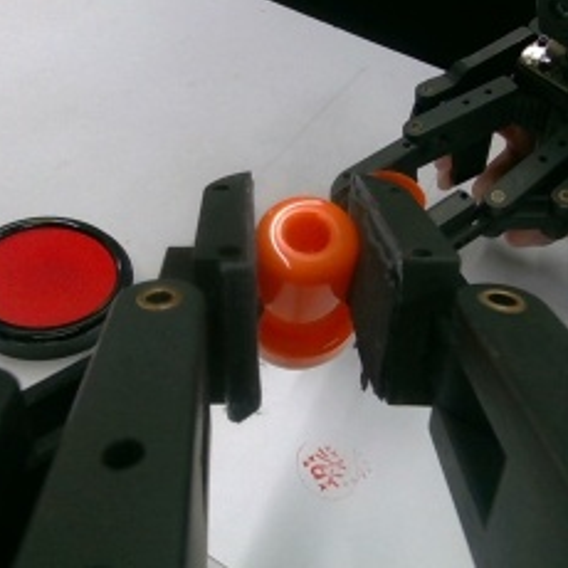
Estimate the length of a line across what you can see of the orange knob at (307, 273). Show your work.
True span: about 3.3 cm
Opposite edges: (307, 198), (307, 366)
Apparent span = 366 - 198 = 168 px
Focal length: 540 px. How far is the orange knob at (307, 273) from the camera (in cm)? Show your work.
Distance = focal length * true span / apparent span = 540 * 3.3 / 168 = 10.6 cm
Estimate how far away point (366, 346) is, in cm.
9.4
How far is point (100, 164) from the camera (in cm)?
29.3
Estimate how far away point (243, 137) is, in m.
0.340
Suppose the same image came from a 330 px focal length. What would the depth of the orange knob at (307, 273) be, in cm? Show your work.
Distance = focal length * true span / apparent span = 330 * 3.3 / 168 = 6.5 cm
